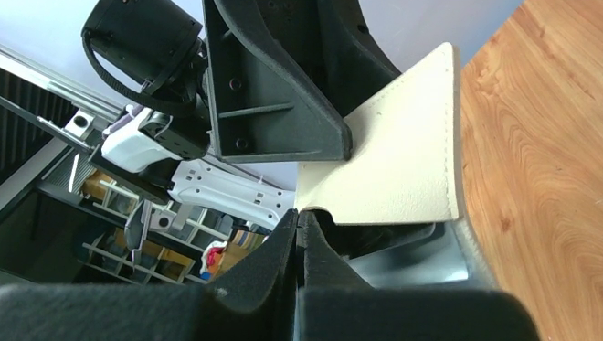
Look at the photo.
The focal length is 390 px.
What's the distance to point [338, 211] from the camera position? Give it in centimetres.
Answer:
The depth is 14.5 centimetres.
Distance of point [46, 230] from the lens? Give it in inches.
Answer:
Somewhere near 173.9 inches.
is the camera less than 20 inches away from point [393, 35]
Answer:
no
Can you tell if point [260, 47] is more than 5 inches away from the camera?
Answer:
yes
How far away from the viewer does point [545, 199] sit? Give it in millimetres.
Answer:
Maybe 373 millimetres.
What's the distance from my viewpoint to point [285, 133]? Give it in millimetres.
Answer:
Looks like 175 millimetres.
